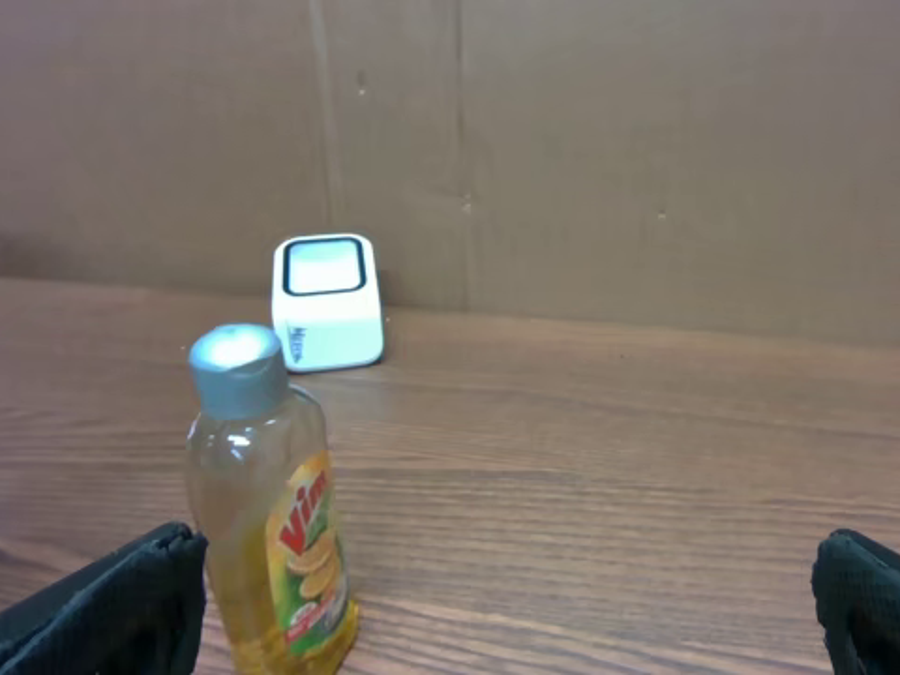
how much to nudge the hand left or right for the yellow bottle
(Unit: inches)
3.9 inches left
Along the approach direction, how far is the yellow bottle past the fingertips (inches)?
about 4.3 inches
